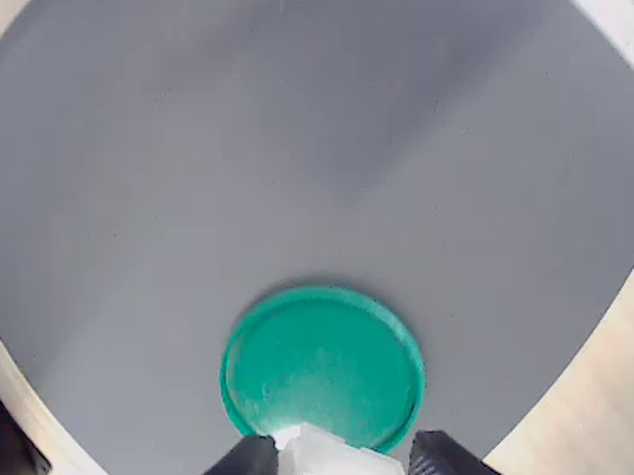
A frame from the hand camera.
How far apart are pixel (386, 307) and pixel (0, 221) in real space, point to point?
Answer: Approximately 0.214 m.
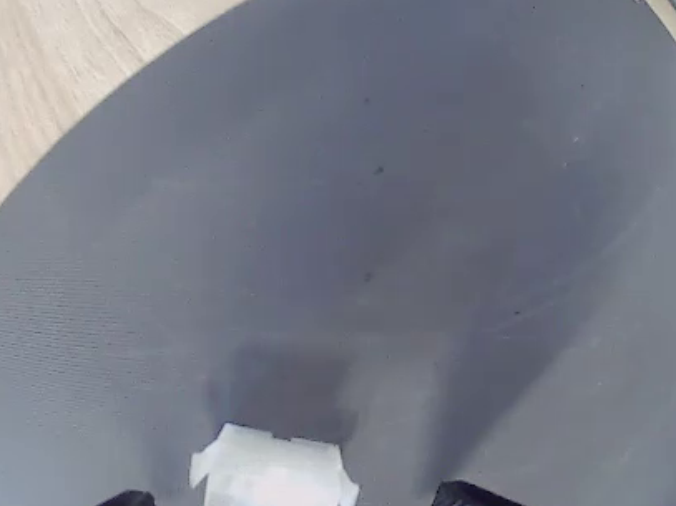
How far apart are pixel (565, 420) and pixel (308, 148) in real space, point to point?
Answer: Approximately 0.093 m.
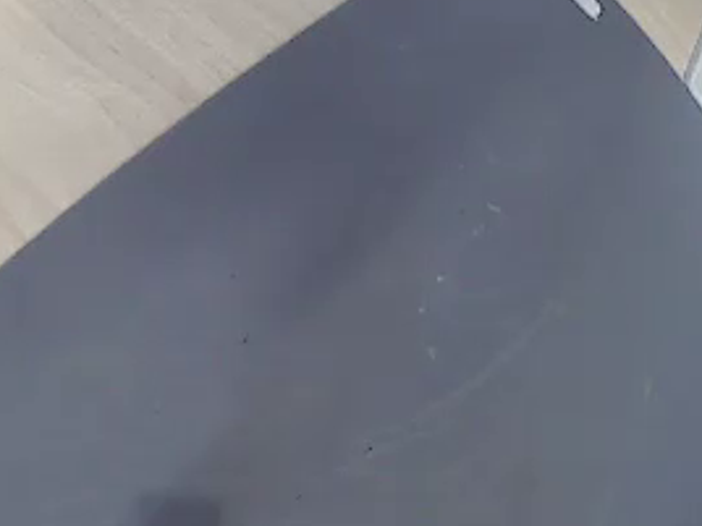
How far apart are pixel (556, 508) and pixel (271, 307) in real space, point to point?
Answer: Approximately 0.109 m.
